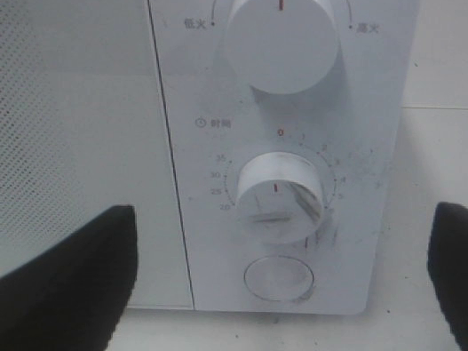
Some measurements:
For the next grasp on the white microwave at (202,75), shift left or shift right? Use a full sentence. Aligning the TCP with the white microwave at (202,75) requires a shift to the left.
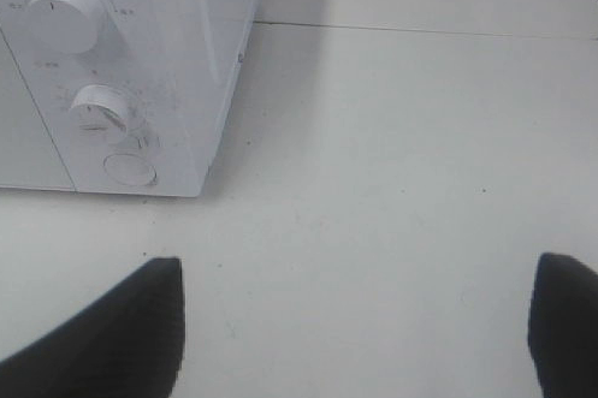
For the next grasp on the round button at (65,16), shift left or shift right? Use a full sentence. Aligning the TCP with the round button at (65,16) requires a shift to the left.
